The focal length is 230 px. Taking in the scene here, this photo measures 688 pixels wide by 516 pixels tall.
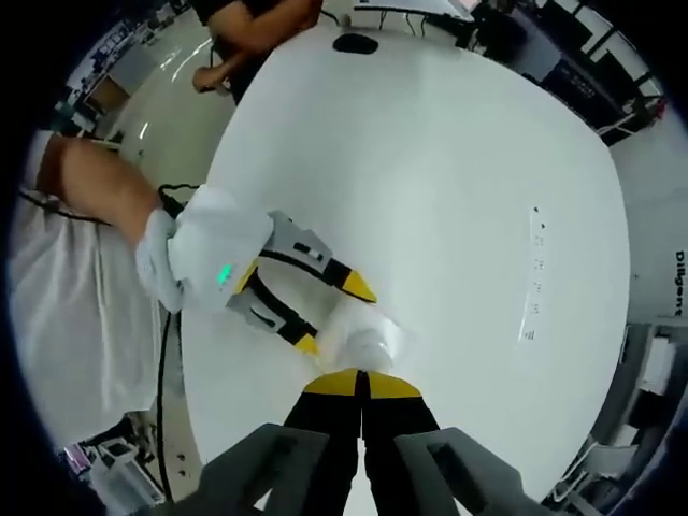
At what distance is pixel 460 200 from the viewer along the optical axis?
314 millimetres

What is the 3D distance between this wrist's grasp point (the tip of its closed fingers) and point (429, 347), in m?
0.205

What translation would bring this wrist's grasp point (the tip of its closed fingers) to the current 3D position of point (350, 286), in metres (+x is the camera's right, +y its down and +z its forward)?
(-0.014, -0.037, 0.076)

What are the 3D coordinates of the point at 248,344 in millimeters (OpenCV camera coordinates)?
(-153, 113, 292)

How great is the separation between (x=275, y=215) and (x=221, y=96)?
4.218ft

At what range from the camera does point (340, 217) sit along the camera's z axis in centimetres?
30.8

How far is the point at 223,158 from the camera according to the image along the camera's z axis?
1.021ft

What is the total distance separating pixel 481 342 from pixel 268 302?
1.008 feet

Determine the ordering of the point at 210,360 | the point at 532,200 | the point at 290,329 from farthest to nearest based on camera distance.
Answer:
the point at 532,200 → the point at 210,360 → the point at 290,329

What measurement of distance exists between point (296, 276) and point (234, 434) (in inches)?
12.30

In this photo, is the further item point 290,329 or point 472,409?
point 472,409

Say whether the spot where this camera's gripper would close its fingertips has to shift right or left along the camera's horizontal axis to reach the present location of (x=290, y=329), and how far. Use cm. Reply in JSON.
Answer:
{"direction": "left", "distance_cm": 7.0}

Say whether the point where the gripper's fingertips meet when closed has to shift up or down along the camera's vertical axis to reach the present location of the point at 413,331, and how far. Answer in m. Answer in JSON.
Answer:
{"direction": "down", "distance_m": 0.035}

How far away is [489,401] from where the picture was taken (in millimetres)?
294

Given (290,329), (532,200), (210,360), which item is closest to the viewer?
(290,329)

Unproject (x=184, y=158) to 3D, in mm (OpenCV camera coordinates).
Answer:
(-885, -562, 836)

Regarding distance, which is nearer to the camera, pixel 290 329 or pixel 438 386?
pixel 290 329

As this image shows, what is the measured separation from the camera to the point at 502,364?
0.299m

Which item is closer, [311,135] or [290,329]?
[290,329]

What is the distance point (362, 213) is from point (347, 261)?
0.231 feet

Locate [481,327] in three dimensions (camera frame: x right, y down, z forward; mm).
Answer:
(194, 93, 302)

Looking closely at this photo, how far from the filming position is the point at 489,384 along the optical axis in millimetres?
296

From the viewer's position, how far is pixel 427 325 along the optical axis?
300mm

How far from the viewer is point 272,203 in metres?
0.307

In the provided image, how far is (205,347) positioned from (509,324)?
19.32 inches

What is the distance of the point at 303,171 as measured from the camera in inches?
12.27

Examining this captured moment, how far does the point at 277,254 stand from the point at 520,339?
39.6 cm
